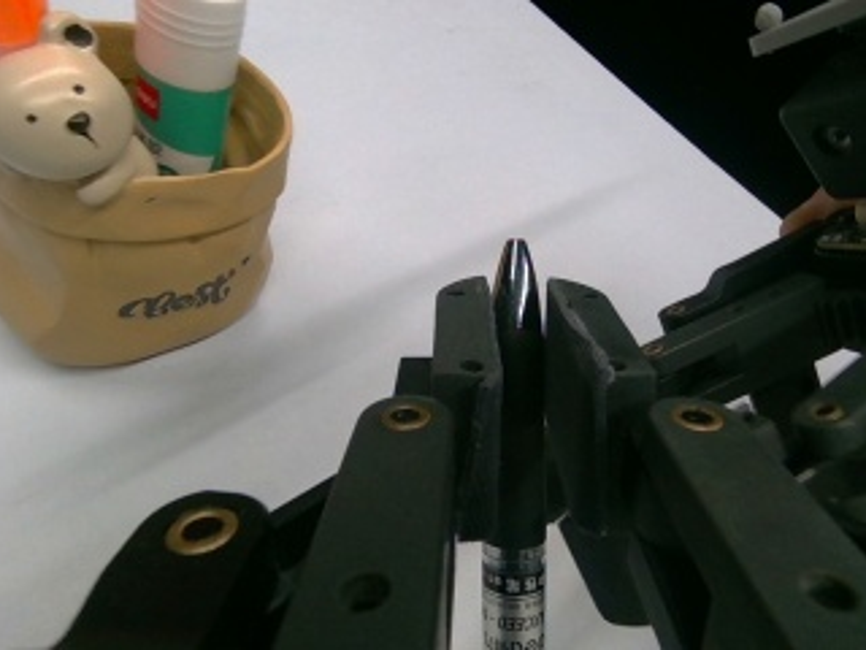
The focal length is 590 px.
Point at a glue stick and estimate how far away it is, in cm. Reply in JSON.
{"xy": [188, 39], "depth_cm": 14.8}
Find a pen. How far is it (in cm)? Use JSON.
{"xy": [512, 545], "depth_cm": 9.3}
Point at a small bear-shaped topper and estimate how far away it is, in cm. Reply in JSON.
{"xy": [44, 109], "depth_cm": 11.2}
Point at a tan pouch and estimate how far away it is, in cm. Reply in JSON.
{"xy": [115, 280], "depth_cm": 15.5}
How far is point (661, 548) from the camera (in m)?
0.069
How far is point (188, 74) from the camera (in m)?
0.155
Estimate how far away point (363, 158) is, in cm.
29.7
